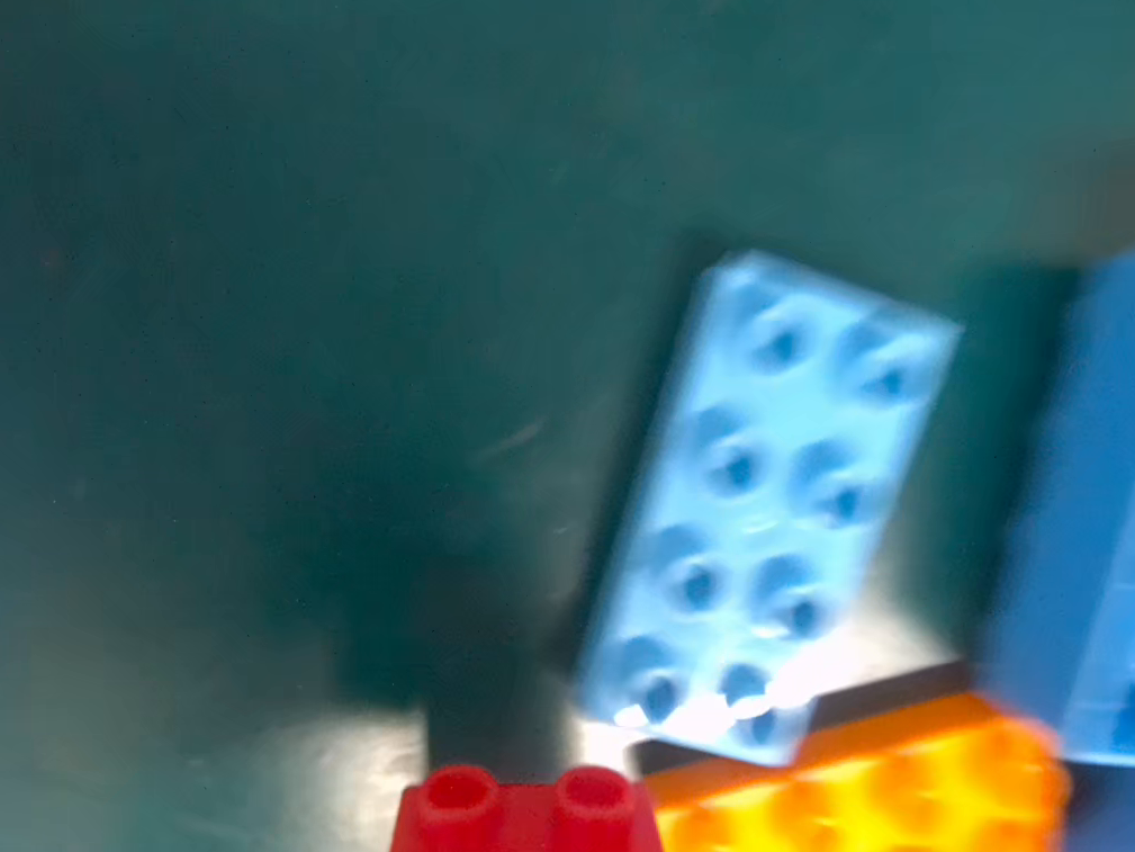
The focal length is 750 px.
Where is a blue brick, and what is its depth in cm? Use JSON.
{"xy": [801, 389], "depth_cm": 10.3}
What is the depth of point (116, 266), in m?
0.100
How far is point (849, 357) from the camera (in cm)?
10.2
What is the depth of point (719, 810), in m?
0.116
